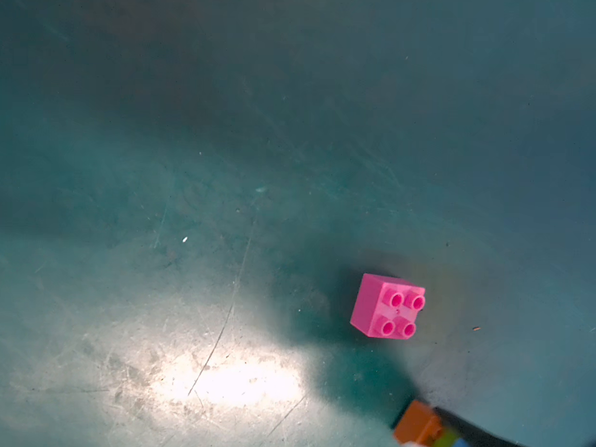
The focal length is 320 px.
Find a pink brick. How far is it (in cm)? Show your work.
Location: (390, 300)
Edge pixels: (356, 299), (416, 316)
Span in pixels = √((416 - 356)² + (316 - 299)²) = 62 px
True span ≈ 3.6 cm
Distance = focal length × true span / span in pixels = 320 × 3.6 / 62 = 18.6 cm
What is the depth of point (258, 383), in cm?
19.9
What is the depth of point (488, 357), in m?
0.260
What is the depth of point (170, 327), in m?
0.171
